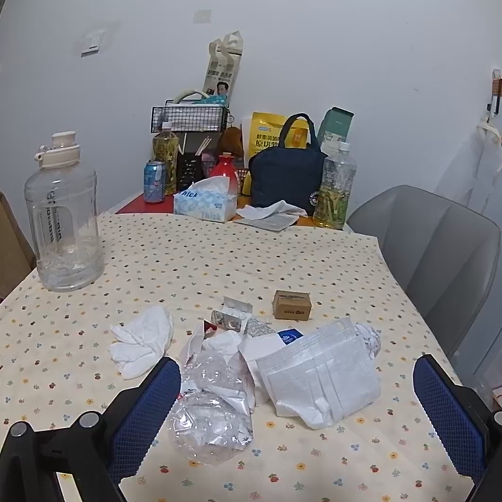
### Which of the small brown box at (293,303) or the white paper bag at (324,377) would be the wrong answer to 'which is bigger in real life?'
the small brown box

### If you resized a life-size image of the white paper bag at (324,377) to match the actual dimensions of the small brown box at (293,303), would you be enlarging it?
no

